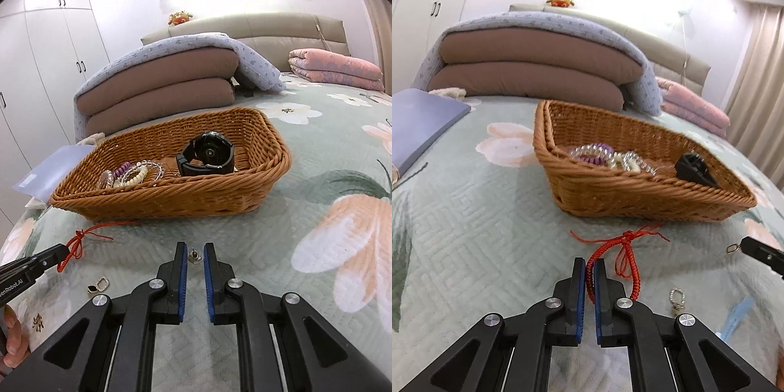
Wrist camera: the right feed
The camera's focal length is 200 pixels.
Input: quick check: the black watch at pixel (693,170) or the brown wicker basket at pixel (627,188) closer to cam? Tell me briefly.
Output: Should be the brown wicker basket.
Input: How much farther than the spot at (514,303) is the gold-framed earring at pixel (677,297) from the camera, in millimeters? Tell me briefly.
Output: The gold-framed earring at pixel (677,297) sits 29 mm further back.
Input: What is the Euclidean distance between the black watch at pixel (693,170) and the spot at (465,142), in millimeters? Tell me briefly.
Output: It's about 310 mm.
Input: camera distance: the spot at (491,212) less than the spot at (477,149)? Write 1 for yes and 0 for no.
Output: 1
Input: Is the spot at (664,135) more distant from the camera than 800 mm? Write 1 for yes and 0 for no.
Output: 0
